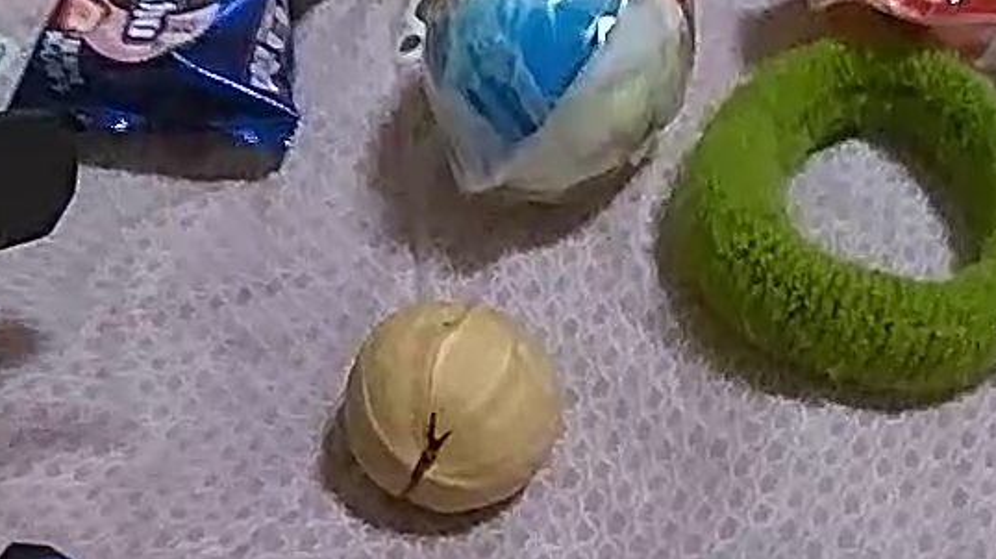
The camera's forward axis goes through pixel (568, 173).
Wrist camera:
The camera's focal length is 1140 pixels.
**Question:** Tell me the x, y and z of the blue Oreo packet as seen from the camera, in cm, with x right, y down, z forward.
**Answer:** (-8.0, -4.2, 22.9)

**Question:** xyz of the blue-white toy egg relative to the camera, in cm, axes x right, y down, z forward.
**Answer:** (0.0, -2.9, 18.9)

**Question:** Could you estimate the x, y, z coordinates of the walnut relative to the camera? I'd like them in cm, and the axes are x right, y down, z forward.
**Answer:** (-1.6, 2.6, 16.2)

